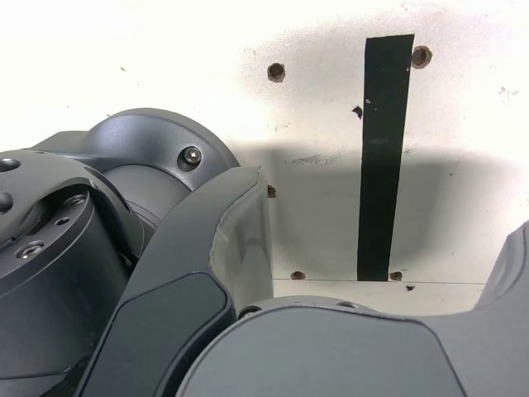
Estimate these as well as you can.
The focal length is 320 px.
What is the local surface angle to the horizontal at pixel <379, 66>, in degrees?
0
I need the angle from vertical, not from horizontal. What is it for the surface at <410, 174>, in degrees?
90
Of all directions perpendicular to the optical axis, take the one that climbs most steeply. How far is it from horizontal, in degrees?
34
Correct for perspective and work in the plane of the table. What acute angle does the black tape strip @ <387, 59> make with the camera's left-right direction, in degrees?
83
